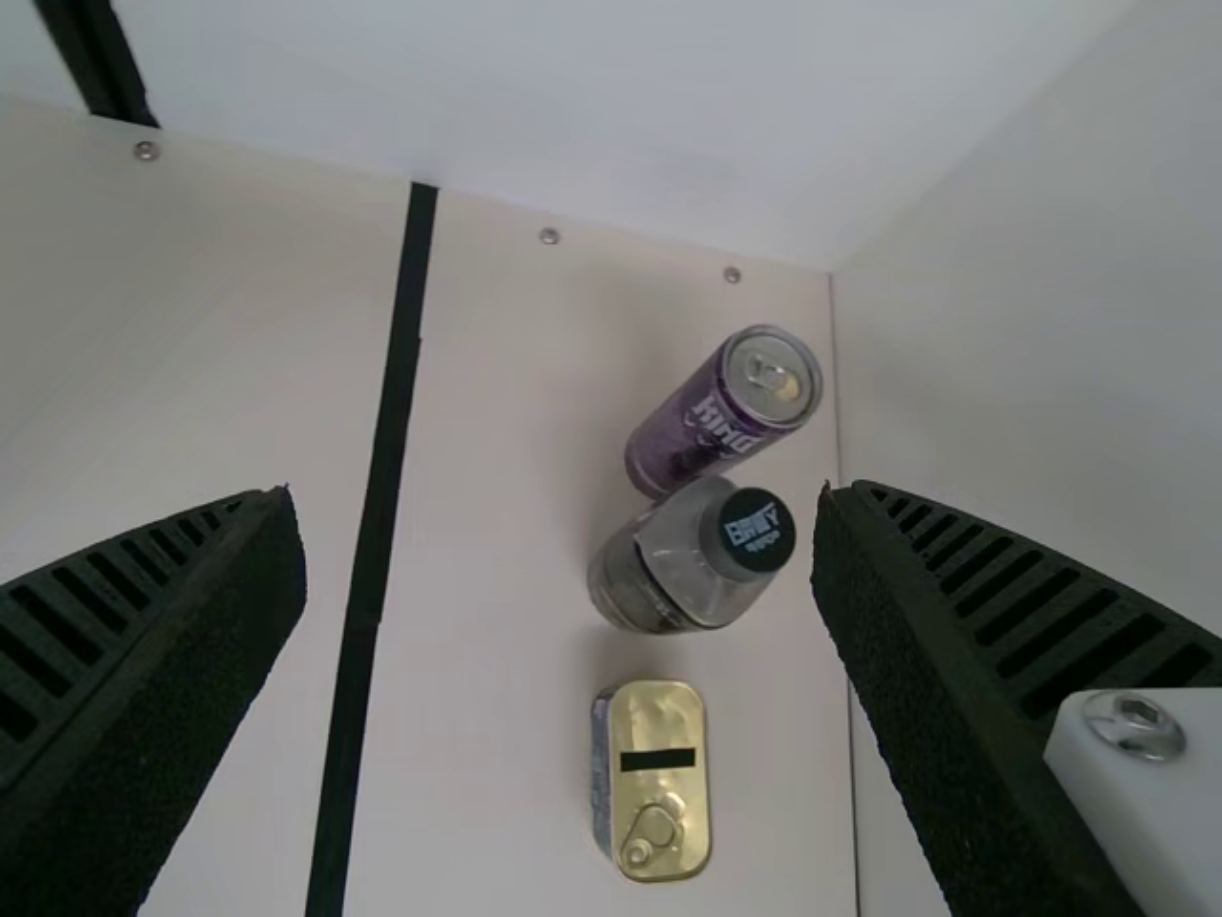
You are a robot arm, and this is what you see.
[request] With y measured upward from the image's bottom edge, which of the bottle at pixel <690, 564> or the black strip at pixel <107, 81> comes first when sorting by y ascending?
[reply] the bottle
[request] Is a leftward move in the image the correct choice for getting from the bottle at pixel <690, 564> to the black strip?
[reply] yes
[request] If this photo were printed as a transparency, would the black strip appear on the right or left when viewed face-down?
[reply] right
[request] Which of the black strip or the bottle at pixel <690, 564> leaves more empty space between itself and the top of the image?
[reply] the bottle
